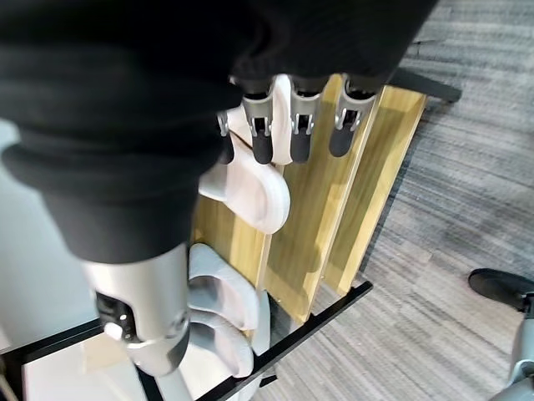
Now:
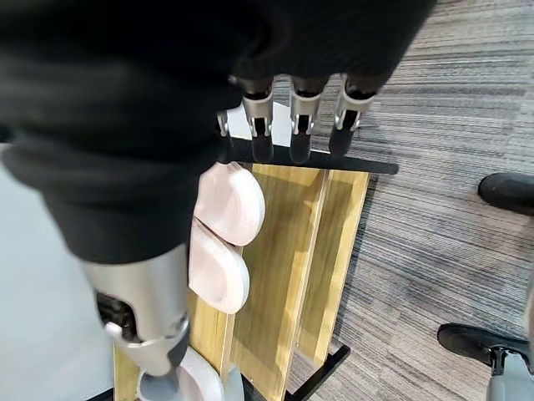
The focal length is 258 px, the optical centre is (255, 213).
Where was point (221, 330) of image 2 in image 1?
[258, 250]
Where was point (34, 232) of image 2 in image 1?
hidden
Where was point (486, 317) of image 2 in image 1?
[528, 264]
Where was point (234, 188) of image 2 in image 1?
[281, 97]
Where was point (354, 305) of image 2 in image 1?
[383, 245]
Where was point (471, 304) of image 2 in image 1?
[513, 251]
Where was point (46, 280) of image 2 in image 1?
hidden
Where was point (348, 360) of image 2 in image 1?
[369, 294]
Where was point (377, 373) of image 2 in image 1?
[397, 308]
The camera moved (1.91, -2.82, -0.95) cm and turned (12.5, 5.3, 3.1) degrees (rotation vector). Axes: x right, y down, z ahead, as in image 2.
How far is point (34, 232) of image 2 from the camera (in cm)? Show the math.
Same point in image 1: hidden, so can't triangulate
Estimated depth ≈ 36.2 cm
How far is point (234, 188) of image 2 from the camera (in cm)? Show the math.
Same point in image 1: (281, 97)
Lens distortion: small
Corrected for the turn = (281, 97) rotated by (-12.5, -5.3, -3.1) degrees = (252, 159)
Disparity in y = 159 − 188 = -29 px
Pixels from centre = 159 − 213 = -54 px
Depth = (focal length × move down − pixels from centre × move ahead) ÷ disparity = (258 × (-2.82) − (-54) × (-0.95)) ÷ (-29) = (-727.56 − 51.3) ÷ (-29) = -778.86 ÷ (-29) = 26.9 cm
